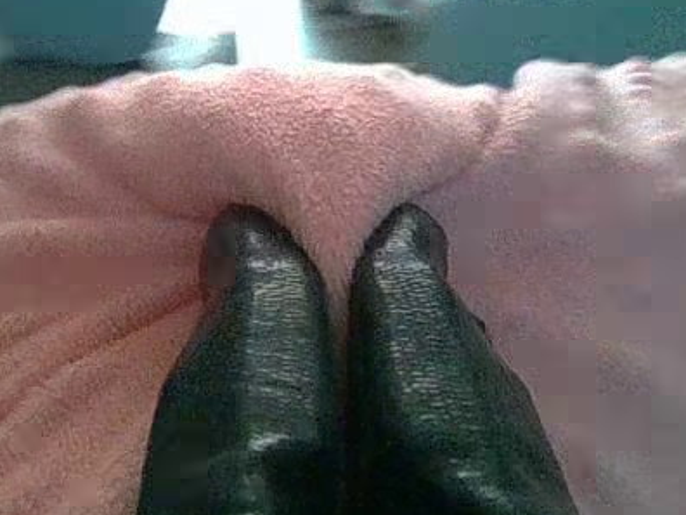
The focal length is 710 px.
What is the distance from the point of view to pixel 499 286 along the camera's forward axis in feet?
0.370

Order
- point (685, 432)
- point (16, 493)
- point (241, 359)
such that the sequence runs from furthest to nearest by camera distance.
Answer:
point (685, 432) > point (16, 493) > point (241, 359)

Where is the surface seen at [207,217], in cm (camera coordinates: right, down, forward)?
(-2.0, -0.6, 10.3)

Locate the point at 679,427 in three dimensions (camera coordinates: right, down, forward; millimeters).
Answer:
(48, 24, 107)

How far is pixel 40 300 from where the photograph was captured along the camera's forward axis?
0.111m

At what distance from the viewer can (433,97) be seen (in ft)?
0.353

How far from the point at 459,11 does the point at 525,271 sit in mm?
423

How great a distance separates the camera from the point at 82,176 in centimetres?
11.8

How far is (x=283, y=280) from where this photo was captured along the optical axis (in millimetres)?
73

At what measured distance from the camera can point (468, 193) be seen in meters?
0.112

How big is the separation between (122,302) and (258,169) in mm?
33

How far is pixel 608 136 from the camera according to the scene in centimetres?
12.5

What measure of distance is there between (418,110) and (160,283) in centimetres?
4.7

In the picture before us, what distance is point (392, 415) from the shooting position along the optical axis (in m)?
0.063

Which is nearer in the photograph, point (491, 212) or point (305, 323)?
point (305, 323)

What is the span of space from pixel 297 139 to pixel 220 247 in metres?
0.018

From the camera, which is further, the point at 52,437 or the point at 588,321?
the point at 588,321

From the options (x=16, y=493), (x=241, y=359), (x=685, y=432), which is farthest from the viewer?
(x=685, y=432)

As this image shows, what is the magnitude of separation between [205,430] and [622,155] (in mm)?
91

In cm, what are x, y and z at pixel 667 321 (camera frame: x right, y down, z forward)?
(5.0, 1.0, 11.5)

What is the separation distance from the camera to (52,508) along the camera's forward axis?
8.1 cm

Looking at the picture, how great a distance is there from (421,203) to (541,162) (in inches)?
0.94
